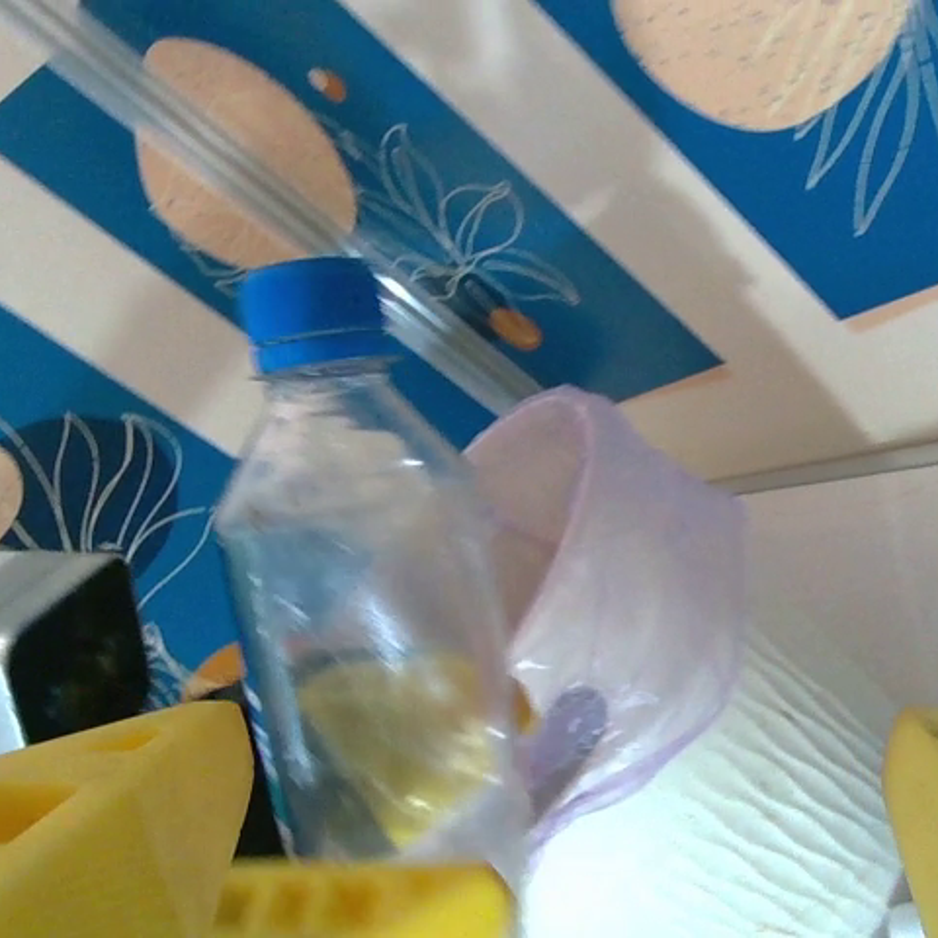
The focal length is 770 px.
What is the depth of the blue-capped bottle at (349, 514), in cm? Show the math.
Real span ≈ 12.3 cm
Edges: (307, 261), (407, 857)
Apparent span = sqrt((407 - 307)^2 + (857 - 261)^2) = 604 px
Distance = focal length * real span / apparent span = 770 * 12.3 / 604 = 15.7 cm
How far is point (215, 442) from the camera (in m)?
0.729
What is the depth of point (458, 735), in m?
0.159
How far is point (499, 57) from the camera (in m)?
0.521
